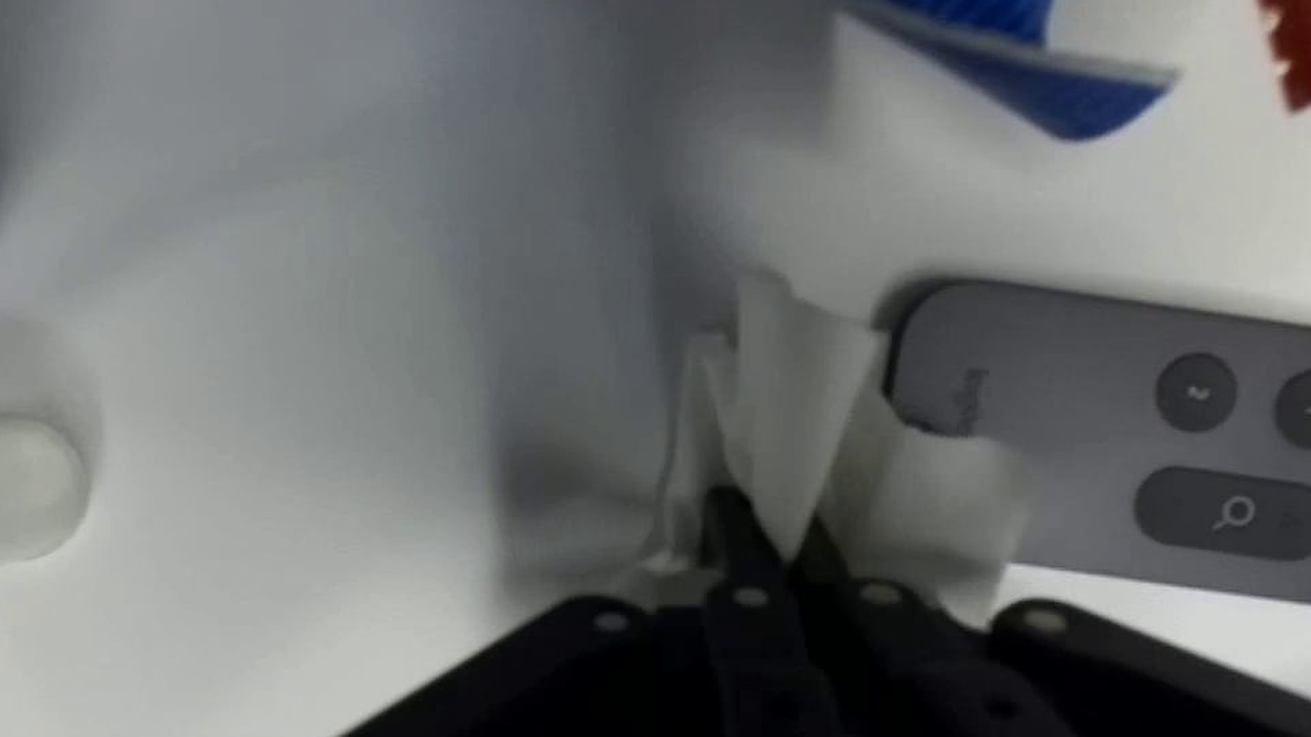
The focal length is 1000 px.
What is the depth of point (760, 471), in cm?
15.8
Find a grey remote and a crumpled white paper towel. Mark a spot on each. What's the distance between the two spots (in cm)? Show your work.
Grey remote: pixel (1175, 443), depth ~ 16.6 cm
Crumpled white paper towel: pixel (793, 387), depth ~ 16.2 cm
Gap across the image ~ 6.5 cm
Depth gap = 16.6 - 16.2 = 0.4 cm
Total distance = sqrt(gap across the image**2 + depth gap**2) = sqrt(6.5**2 + 0.4**2) = 6.5 cm
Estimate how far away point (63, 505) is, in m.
0.17
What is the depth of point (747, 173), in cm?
16.9
